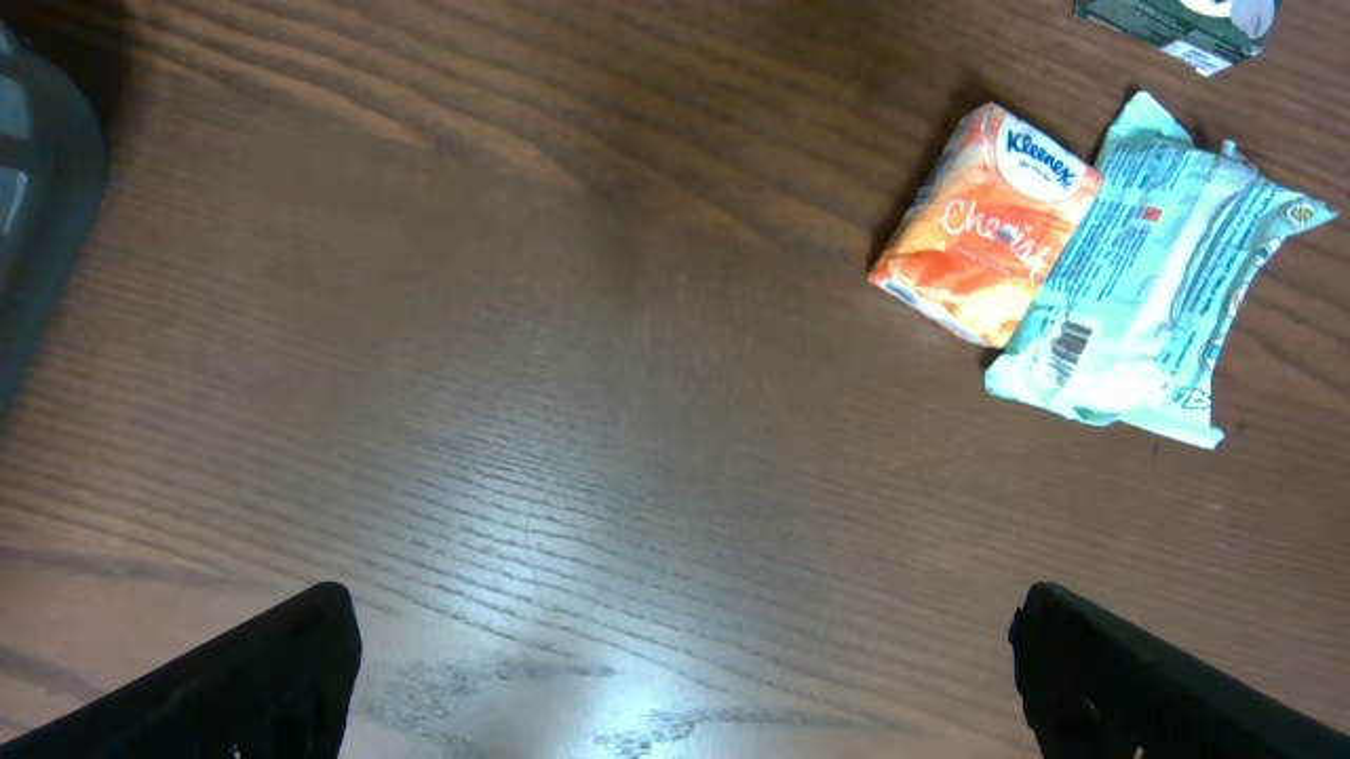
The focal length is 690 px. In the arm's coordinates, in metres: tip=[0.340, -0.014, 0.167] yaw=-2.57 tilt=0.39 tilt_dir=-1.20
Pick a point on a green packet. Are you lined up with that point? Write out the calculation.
Green packet: at (1108, 359)
Where the gripper would land: (639, 435)
Gap right in the picture ≈ 0.170 m
Gap up in the picture ≈ 0.032 m
Picture right, in the arm's axes = (cos(yaw), sin(yaw)) = (cos(-2.57), sin(-2.57)) = (-0.841, -0.541)
Picture up, in the arm's axes = (-sin(yaw), cos(yaw)) = (0.541, -0.841)
Move = gap right × picture right + gap up × picture up = 0.170 × (-0.841, -0.541) + 0.032 × (0.541, -0.841) = (-0.126, -0.119) m
Target = tip + move = (0.340, -0.014) + (-0.126, -0.119) = (0.214, -0.133) m
Distance to move = √((-0.126)² + (-0.119)²) = 0.173 m
Lined up (within 0.02 m)? 0.173 ≥ 0.02, so no
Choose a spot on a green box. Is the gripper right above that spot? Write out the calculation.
Green box: at (1211, 32)
Where the gripper would land: (639, 435)
Gap right in the picture ≈ 0.207 m
Gap up in the picture ≈ 0.152 m
Picture right, in the arm's axes = (cos(yaw), sin(yaw)) = (cos(-2.57), sin(-2.57)) = (-0.841, -0.541)
Picture up, in the arm's axes = (-sin(yaw), cos(yaw)) = (0.541, -0.841)
Move = gap right × picture right + gap up × picture up = 0.207 × (-0.841, -0.541) + 0.152 × (0.541, -0.841) = (-0.092, -0.240) m
Target = tip + move = (0.340, -0.014) + (-0.092, -0.240) = (0.248, -0.254) m
Distance to move = √((-0.092)² + (-0.240)²) = 0.257 m
Lined up (within 0.02 m)? 0.257 ≥ 0.02, so no
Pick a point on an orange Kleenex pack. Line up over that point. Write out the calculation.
Orange Kleenex pack: at (1009, 190)
Where the gripper would land: (639, 435)
Gap right in the picture ≈ 0.128 m
Gap up in the picture ≈ 0.092 m
Picture right, in the arm's axes = (cos(yaw), sin(yaw)) = (cos(-2.57), sin(-2.57)) = (-0.841, -0.541)
Picture up, in the arm's axes = (-sin(yaw), cos(yaw)) = (0.541, -0.841)
Move = gap right × picture right + gap up × picture up = 0.128 × (-0.841, -0.541) + 0.092 × (0.541, -0.841) = (-0.058, -0.147) m
Target = tip + move = (0.340, -0.014) + (-0.058, -0.147) = (0.282, -0.161) m
Distance to move = √((-0.058)² + (-0.147)²) = 0.158 m
Already lined up (within 0.02 m)? 0.158 ≥ 0.02, so no
